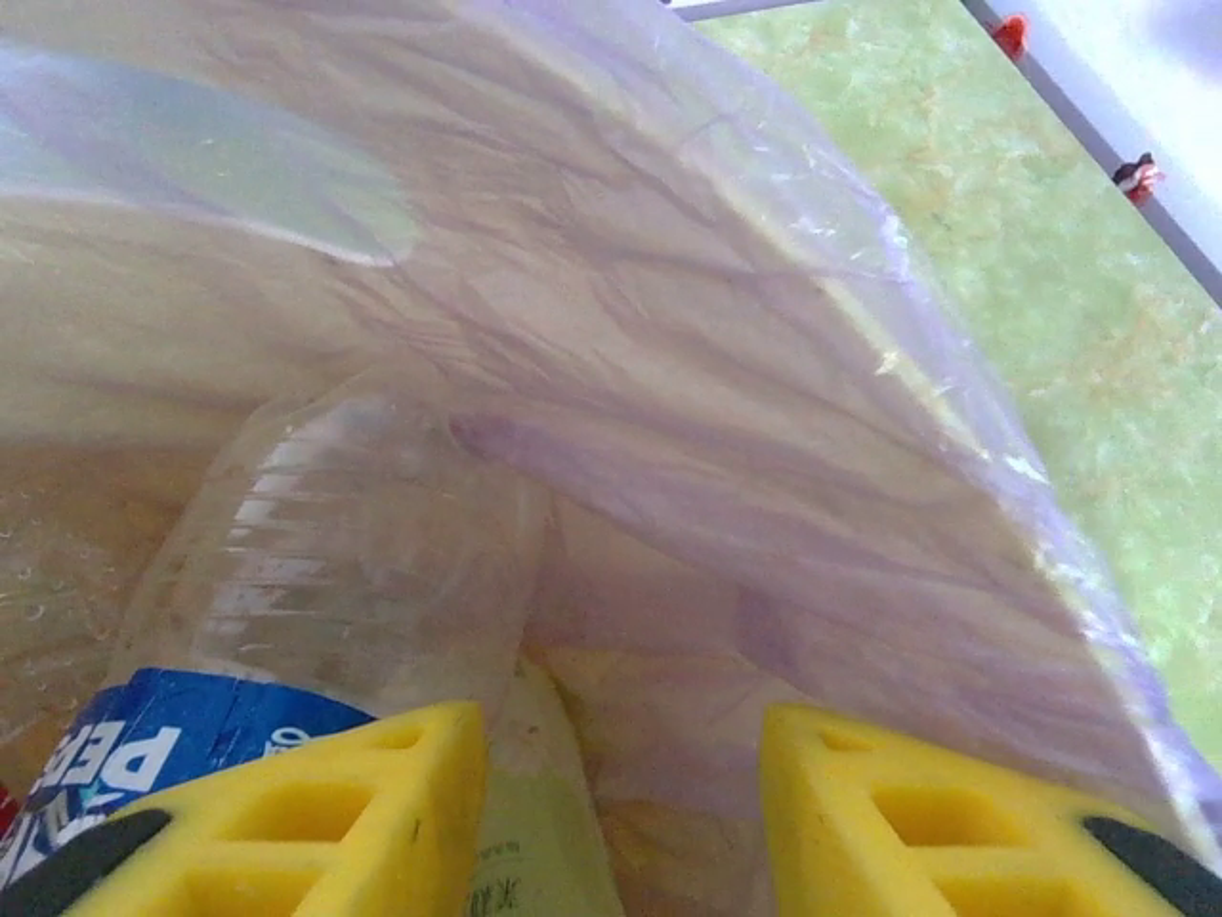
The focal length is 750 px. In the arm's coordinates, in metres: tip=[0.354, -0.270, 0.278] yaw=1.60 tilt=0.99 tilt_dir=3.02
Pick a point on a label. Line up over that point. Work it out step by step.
Label: at (159, 730)
Where the gripper would land: (485, 787)
Offset right in the image: about -0.055 m
Offset up in the image: about -0.006 m, after correcting for the viewing angle (in raw pixels, the point is above the landing spot)
Image right, in the arm's axes = (cos(yaw), sin(yaw)) = (cos(1.60), sin(1.60)) = (-0.029, 1.000)
Image up, in the arm's axes = (-sin(yaw), cos(yaw)) = (-1.000, -0.029)
Move = offset right * image right + offset up * image up = -0.055 * (-0.029, 1.000) + (-0.006) * (-1.000, -0.029) = (0.008, -0.055) m
Target = tip + move = (0.354, -0.270) + (0.008, -0.055) = (0.362, -0.325) m
Length of the move = sqrt(0.008^2 + (-0.055)^2) = 0.056 m
Lined up already (within 0.02 m)? 0.056 >= 0.02, so no
